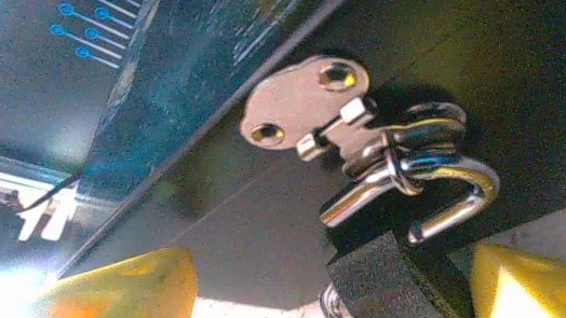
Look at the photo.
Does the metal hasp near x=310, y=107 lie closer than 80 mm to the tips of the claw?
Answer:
yep
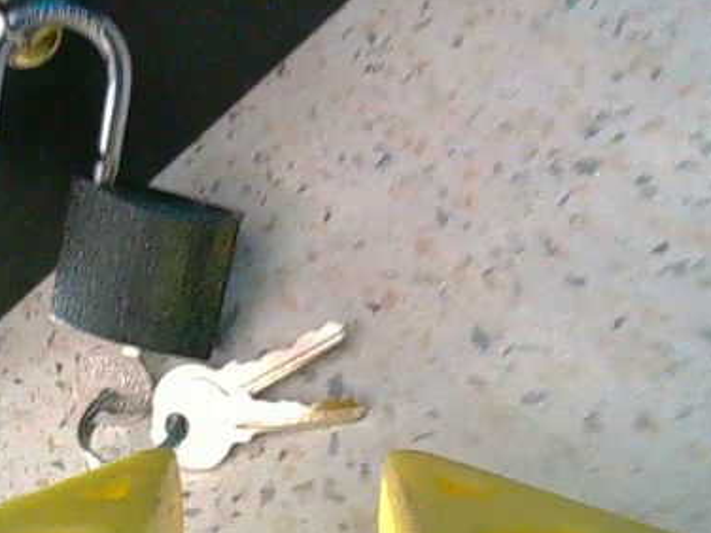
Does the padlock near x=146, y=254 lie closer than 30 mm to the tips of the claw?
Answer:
nope
